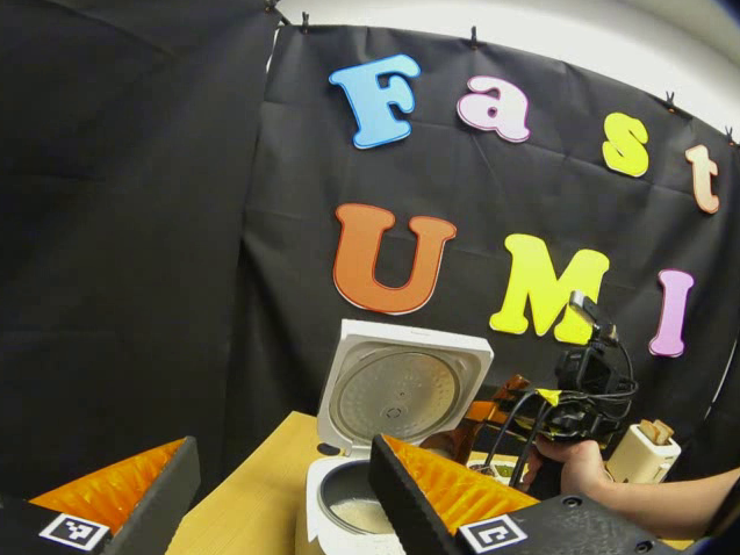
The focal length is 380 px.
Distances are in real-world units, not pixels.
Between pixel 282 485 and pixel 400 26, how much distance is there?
141.3 centimetres

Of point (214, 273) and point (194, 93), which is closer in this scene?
point (194, 93)

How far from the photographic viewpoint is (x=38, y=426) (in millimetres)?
433

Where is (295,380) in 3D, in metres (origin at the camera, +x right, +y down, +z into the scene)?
(-0.194, 0.318, 0.954)

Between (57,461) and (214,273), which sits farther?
(214,273)

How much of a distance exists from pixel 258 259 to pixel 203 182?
0.900 ft

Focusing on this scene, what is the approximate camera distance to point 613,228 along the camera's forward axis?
0.909m

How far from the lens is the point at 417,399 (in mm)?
507

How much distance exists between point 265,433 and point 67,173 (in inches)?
35.82

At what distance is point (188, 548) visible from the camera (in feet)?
1.060

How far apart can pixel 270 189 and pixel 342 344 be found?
65.1 centimetres

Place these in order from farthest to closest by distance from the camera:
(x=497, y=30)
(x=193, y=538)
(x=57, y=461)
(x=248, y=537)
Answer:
(x=497, y=30) > (x=57, y=461) > (x=248, y=537) > (x=193, y=538)

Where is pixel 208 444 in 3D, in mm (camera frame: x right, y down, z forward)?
(-444, 553, 893)

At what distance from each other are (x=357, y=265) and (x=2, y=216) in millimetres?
810

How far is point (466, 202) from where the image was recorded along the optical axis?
953 mm

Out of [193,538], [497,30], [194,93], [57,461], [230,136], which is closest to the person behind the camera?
[193,538]

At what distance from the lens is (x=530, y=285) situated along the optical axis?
3.072 ft

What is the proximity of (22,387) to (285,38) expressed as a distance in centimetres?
127.8

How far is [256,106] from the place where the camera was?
0.889 meters

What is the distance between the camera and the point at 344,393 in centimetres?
48.0

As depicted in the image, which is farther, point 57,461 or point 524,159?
point 524,159

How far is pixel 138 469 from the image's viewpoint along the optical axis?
93 mm

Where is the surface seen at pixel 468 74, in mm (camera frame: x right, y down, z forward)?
(326, -675, 928)
